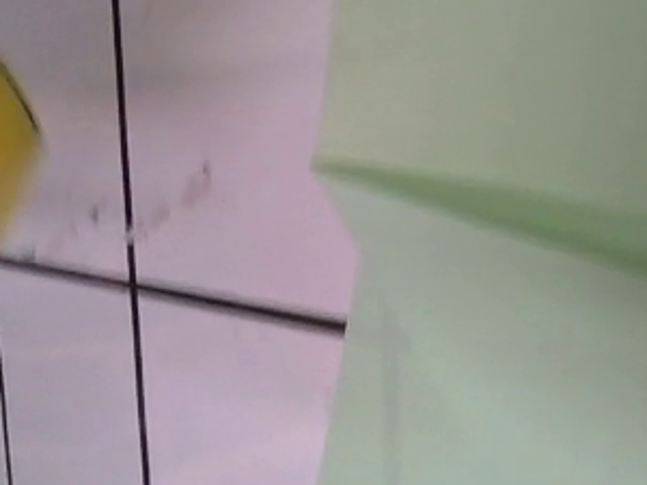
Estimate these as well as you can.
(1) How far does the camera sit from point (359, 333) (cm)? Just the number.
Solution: 18.3
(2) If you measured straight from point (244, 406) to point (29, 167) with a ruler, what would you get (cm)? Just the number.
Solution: 11.6
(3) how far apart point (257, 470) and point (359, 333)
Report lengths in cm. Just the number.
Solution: 5.5
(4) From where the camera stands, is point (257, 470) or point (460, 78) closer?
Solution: point (460, 78)
